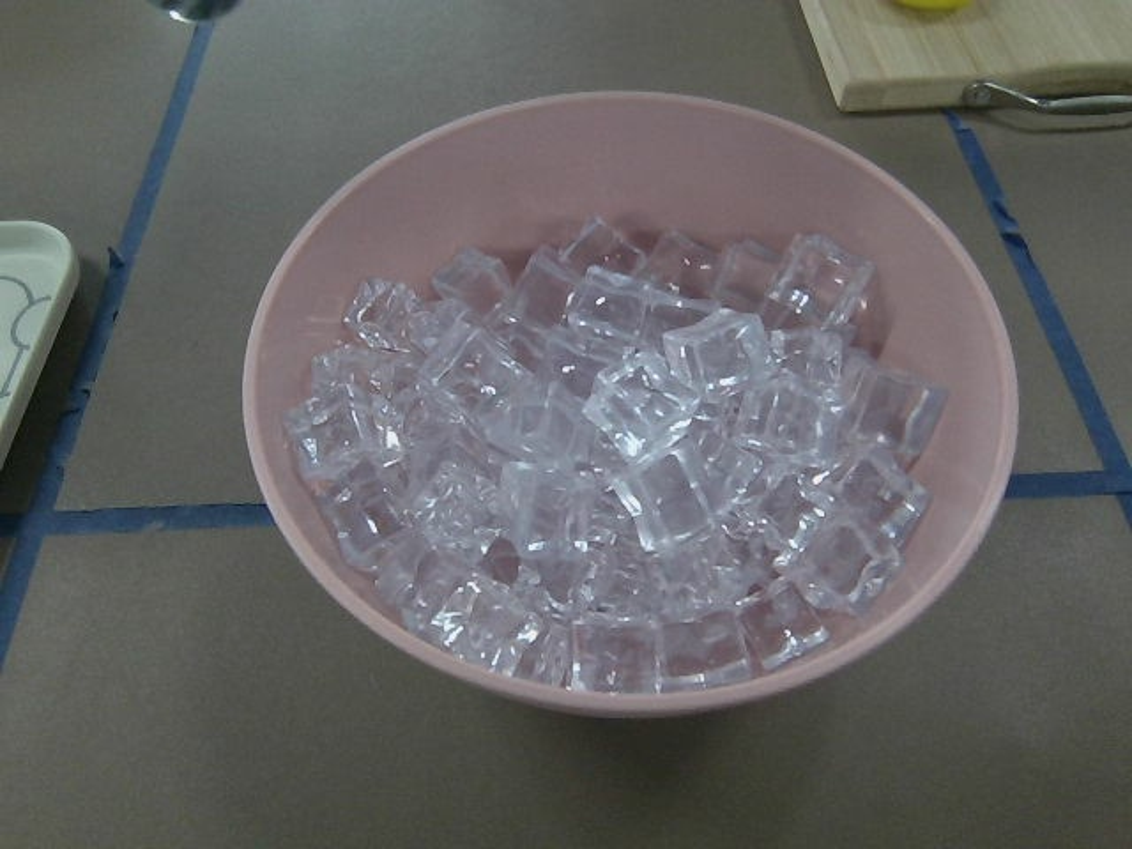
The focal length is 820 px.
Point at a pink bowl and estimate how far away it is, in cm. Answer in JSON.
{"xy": [619, 163], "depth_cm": 29.0}
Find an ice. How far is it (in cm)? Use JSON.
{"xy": [619, 460], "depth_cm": 24.3}
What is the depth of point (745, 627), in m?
0.224
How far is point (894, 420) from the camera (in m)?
0.242
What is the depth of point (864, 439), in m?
0.242
